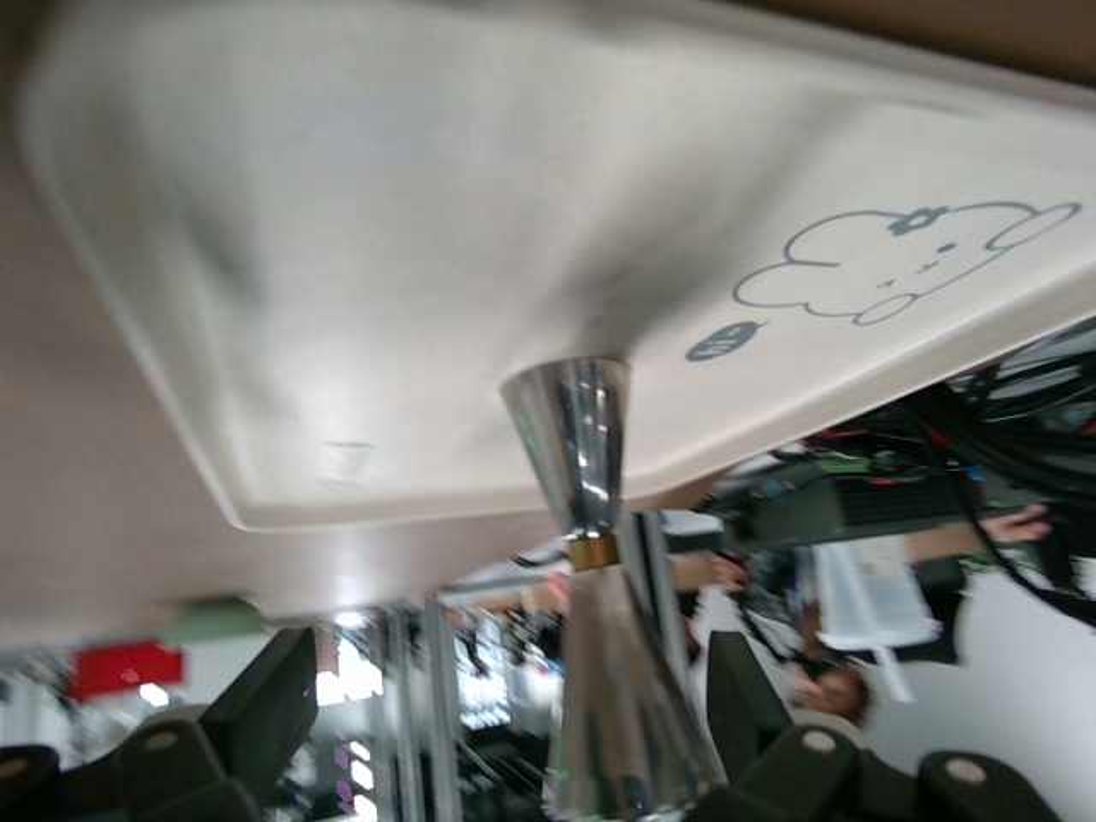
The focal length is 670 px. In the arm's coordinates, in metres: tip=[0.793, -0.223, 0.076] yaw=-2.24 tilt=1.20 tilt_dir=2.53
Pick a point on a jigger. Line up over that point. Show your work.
Jigger: pixel (591, 584)
Going straight down, the gripper lands at: (472, 376)
Error right in the picture ≈ 0.024 m
Error up in the picture ≈ -0.011 m
Picture right, in the arm's axes = (cos(yaw), sin(yaw)) = (cos(-2.24), sin(-2.24)) = (-0.620, -0.784)
Picture up, in the arm's axes = (-sin(yaw), cos(yaw)) = (0.784, -0.620)
Move = error right × picture right + error up × picture up = 0.024 × (-0.620, -0.784) + (-0.011) × (0.784, -0.620) = (-0.024, -0.012) m
New position = tip + move = (0.793, -0.223) + (-0.024, -0.012) = (0.769, -0.235) m
Distance to move = √((-0.024)² + (-0.012)²) = 0.027 m
Lined up before moving (within 0.02 m)? 0.027 ≥ 0.02, so no
